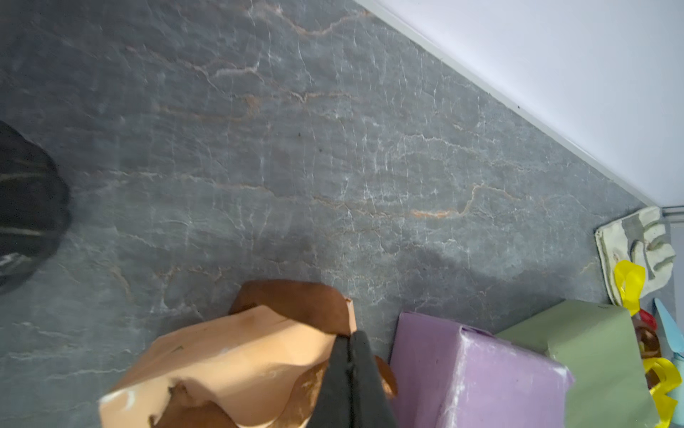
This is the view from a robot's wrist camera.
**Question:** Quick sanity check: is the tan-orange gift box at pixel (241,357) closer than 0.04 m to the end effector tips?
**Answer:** Nope

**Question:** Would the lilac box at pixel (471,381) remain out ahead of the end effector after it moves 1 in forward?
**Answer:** Yep

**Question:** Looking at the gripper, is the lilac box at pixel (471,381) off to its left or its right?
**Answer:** For the lilac box at pixel (471,381), it's right.

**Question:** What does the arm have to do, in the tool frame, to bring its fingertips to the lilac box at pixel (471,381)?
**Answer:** You'd move 0.088 m right, 0.087 m down and 0.037 m forward.

